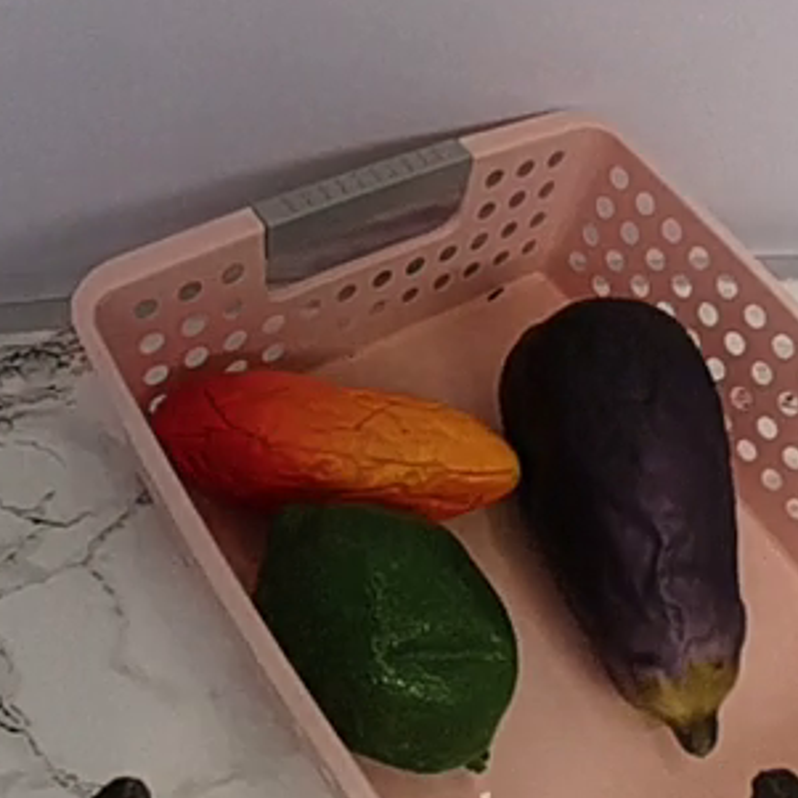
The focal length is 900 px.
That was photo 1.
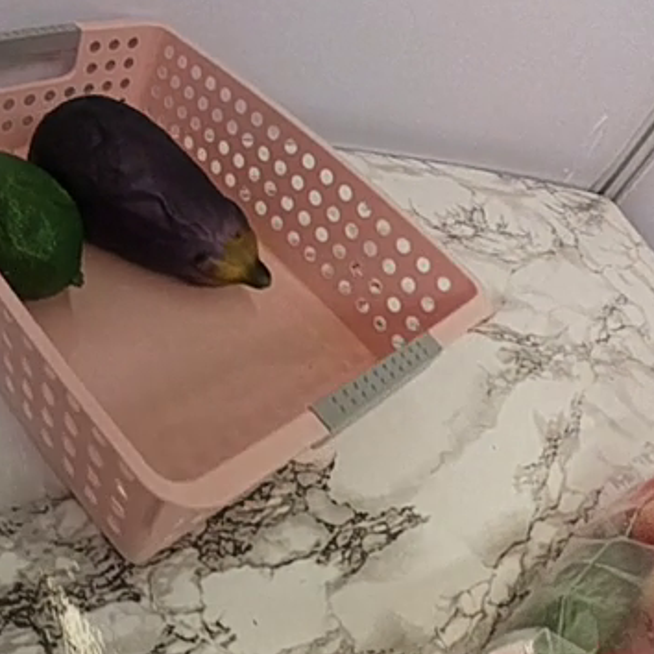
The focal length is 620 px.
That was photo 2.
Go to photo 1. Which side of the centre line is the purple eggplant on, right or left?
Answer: right
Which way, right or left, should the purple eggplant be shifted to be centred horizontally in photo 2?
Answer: right
